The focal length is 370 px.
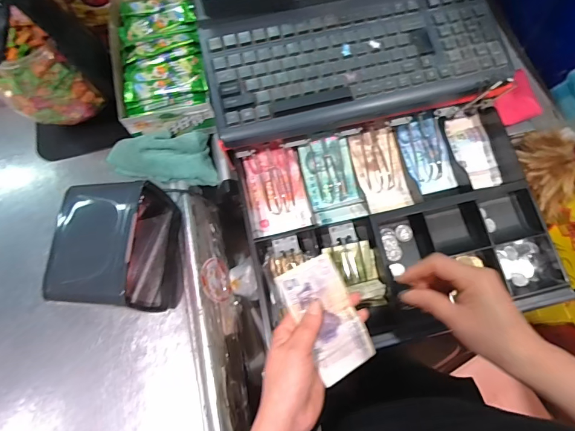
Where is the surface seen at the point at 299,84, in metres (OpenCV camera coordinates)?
(0.016, -0.165, 0.463)

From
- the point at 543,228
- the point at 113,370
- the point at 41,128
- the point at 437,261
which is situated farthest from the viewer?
the point at 41,128

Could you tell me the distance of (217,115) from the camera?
465 millimetres

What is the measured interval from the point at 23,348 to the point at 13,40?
1.338 ft

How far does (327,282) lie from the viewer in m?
0.394

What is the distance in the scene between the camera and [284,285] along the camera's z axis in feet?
1.293

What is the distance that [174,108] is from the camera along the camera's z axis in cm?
52.0

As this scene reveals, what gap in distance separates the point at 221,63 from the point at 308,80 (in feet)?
0.365

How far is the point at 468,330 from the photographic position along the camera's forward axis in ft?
1.046

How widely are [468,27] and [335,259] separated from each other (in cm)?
35.6

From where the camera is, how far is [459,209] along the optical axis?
1.615ft

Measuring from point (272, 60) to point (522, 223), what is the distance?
39.5cm

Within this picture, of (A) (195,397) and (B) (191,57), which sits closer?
(A) (195,397)

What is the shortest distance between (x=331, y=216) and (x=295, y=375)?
225 mm

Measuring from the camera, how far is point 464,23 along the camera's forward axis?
1.553 feet

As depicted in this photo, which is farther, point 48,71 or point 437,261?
point 48,71

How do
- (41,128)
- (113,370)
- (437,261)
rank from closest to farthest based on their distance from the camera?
(437,261), (113,370), (41,128)

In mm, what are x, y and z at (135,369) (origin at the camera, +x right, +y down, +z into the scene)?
(-197, 200, 510)

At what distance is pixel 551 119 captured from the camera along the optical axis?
1.982 ft

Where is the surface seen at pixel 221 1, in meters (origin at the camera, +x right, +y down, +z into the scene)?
(-0.081, -0.265, 0.457)

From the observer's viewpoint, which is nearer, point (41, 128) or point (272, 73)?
point (272, 73)

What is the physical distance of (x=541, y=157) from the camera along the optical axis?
22.19 inches

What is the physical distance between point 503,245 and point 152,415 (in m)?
0.500
